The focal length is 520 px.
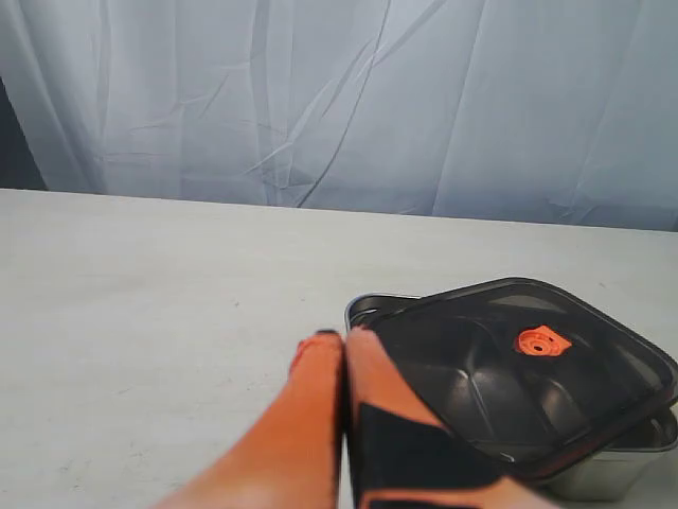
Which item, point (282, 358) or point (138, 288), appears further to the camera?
point (138, 288)

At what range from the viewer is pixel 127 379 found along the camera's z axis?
382mm

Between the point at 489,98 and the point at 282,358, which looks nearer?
the point at 282,358

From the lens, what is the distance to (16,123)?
2.310ft

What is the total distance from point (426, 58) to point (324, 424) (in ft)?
2.379

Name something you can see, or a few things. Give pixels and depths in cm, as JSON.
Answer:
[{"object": "lid", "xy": [530, 366], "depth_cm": 40.7}]

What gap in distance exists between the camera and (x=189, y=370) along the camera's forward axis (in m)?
0.401

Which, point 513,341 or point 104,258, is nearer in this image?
point 513,341

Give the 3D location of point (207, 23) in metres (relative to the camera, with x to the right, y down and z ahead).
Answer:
(-0.166, -0.263, 0.668)

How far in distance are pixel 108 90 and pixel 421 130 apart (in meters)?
0.438

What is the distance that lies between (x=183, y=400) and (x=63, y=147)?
0.508m

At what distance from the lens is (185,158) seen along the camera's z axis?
2.436 ft

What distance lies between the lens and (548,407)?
373 mm

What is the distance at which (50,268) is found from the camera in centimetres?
49.1

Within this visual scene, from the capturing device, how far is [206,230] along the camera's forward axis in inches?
24.11

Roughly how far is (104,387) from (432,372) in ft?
0.829

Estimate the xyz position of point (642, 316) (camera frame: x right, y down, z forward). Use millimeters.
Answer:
(348, 98, 602)

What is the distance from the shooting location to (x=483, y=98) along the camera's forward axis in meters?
0.777
